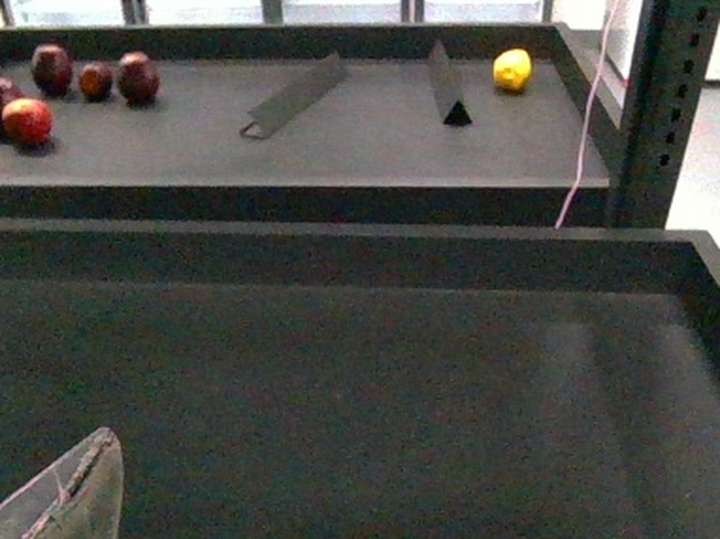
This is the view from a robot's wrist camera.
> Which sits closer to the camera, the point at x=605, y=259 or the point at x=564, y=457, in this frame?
the point at x=564, y=457
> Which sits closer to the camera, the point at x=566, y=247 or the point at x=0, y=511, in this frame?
the point at x=0, y=511
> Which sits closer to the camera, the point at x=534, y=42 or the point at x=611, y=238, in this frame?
the point at x=611, y=238
